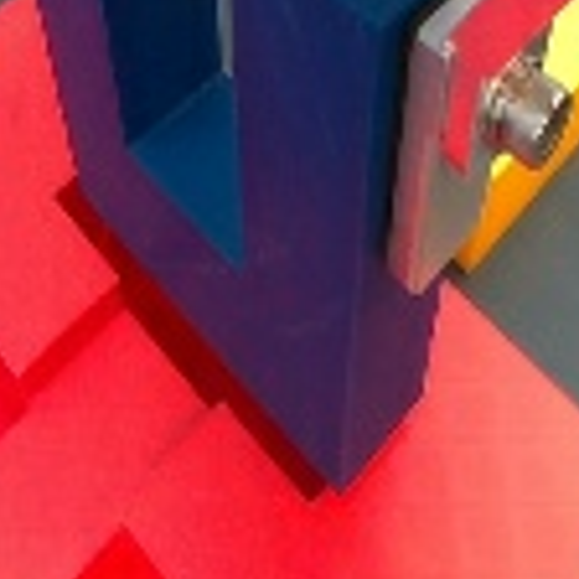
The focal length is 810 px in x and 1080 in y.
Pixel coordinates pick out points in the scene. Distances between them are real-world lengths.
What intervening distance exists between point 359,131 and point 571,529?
0.347 ft

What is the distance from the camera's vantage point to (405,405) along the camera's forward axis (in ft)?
0.636

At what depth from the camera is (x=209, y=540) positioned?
18.9 cm

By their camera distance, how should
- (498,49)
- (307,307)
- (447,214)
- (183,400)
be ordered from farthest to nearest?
(183,400), (307,307), (447,214), (498,49)

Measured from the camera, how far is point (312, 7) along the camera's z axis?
0.122 metres

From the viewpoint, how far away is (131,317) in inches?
9.02

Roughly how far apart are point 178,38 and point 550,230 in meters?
0.168

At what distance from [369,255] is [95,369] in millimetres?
103

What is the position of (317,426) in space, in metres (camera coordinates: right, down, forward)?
(0.007, 0.023, 0.183)

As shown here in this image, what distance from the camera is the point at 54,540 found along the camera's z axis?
198 millimetres

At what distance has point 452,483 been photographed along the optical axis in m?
0.197

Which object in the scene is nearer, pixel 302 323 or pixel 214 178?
pixel 302 323

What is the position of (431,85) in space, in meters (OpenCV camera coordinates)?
(0.021, -0.022, 0.120)

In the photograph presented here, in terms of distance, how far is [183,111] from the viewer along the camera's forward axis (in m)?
0.206

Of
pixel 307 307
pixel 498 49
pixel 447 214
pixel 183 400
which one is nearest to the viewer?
pixel 498 49

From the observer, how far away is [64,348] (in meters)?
0.218

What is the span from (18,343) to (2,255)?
0.023 meters

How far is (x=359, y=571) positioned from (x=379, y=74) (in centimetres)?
9.9

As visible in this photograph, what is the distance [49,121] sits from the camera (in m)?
0.249

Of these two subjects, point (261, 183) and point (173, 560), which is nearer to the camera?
point (261, 183)

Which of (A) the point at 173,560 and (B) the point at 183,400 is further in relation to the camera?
(B) the point at 183,400

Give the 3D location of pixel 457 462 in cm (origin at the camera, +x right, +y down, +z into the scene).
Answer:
(4.2, 3.2, 20.0)
